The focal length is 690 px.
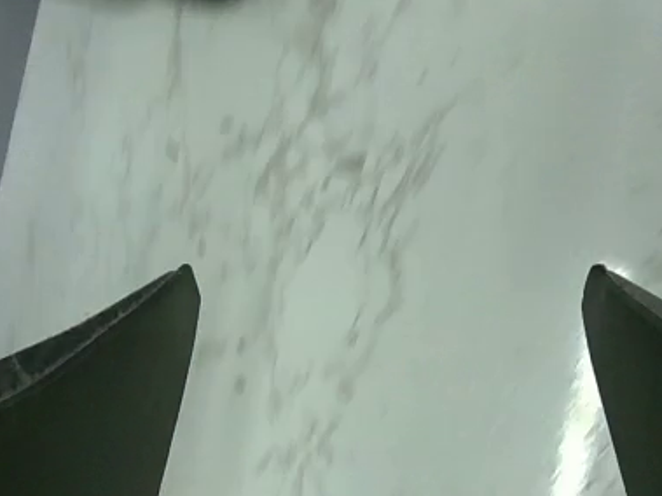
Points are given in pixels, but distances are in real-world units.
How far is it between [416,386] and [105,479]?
0.935 ft

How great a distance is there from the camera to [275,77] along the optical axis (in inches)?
18.64

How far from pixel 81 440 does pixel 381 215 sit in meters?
0.31

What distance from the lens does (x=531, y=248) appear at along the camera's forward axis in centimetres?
33.8

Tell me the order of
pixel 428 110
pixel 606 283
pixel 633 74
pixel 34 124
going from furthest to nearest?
pixel 34 124 > pixel 428 110 > pixel 633 74 > pixel 606 283

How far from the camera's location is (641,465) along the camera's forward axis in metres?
0.12

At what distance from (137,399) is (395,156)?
29.8 centimetres

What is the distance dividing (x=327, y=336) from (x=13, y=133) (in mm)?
487

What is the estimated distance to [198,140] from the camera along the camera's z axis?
52.5 centimetres

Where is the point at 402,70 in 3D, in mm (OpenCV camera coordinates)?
(43, -106, 399)

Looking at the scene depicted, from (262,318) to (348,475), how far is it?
11.6cm

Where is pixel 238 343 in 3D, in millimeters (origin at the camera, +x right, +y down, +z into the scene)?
(-61, 64, 478)

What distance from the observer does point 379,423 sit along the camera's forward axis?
395 millimetres

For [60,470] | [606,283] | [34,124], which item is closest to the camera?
[60,470]

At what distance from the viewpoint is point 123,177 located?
1.938 ft

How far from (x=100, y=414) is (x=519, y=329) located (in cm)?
26.7

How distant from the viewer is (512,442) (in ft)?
1.11

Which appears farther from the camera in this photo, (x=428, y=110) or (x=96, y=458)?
(x=428, y=110)

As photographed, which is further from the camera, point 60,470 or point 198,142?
point 198,142

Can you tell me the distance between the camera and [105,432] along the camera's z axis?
0.11 metres

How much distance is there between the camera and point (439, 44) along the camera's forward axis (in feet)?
1.25

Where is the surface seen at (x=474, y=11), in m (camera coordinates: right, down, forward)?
(0.080, -0.133, 0.368)

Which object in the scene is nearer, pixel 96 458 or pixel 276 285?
pixel 96 458
